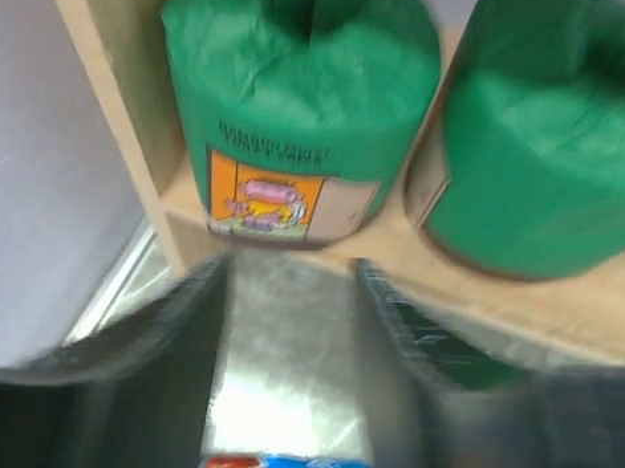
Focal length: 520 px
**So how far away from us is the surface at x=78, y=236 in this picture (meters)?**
It's about 0.443 m away.

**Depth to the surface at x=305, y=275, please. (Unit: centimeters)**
About 50.4 cm.

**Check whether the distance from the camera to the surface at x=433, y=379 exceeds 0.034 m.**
yes

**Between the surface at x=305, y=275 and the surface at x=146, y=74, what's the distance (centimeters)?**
The distance is about 31.1 cm.

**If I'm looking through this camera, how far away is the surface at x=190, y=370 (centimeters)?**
Estimated at 10.0 cm.

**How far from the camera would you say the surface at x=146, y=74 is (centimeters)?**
Roughly 22.0 cm.

